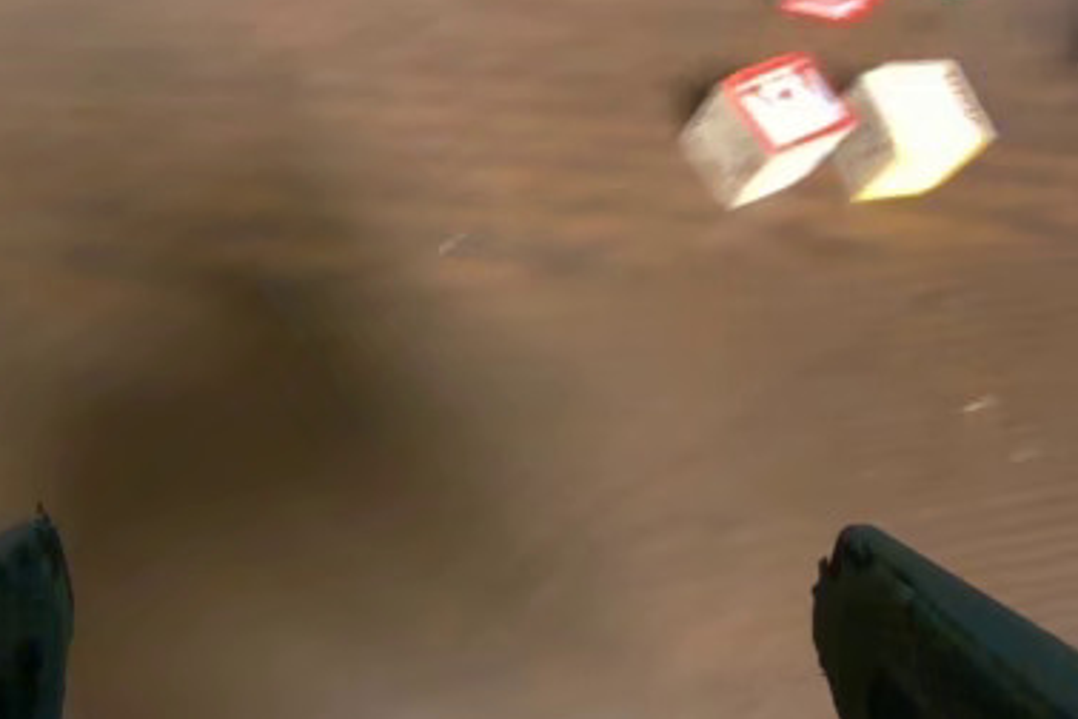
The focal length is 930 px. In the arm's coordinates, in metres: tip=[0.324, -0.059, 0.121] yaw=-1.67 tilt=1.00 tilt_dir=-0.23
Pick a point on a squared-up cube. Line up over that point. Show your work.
Squared-up cube: pixel (771, 121)
Going straight down, the gripper lands at: (324, 688)
Offset right in the picture ≈ 0.115 m
Offset up in the picture ≈ 0.150 m
Picture right, in the arm's axes = (cos(yaw), sin(yaw)) = (cos(-1.67), sin(-1.67)) = (-0.099, -0.995)
Picture up, in the arm's axes = (-sin(yaw), cos(yaw)) = (0.995, -0.099)
Move = offset right × picture right + offset up × picture up = 0.115 × (-0.099, -0.995) + 0.150 × (0.995, -0.099) = (0.138, -0.129) m
Target = tip + move = (0.324, -0.059) + (0.138, -0.129) = (0.462, -0.188) m
Length of the move = √(0.138² + (-0.129)²) = 0.189 m
Already lined up (within 0.02 m)? 0.189 ≥ 0.02, so no
